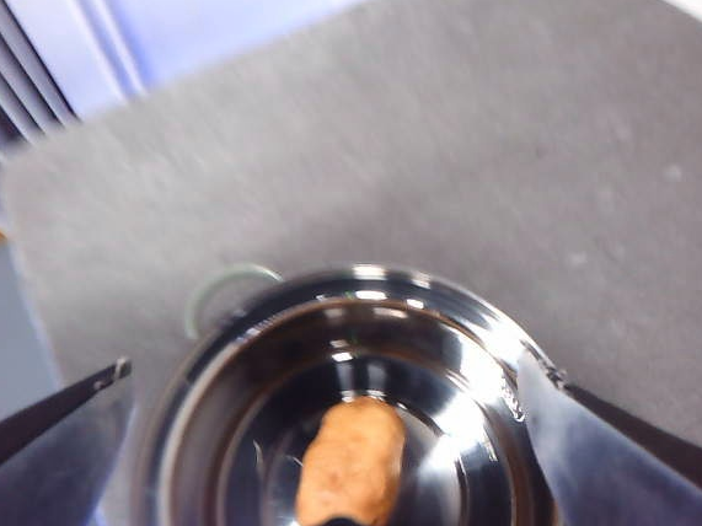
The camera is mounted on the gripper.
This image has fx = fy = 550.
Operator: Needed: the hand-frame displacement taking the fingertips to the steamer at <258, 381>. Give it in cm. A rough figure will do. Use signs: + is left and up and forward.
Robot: [+5, -13, +20]
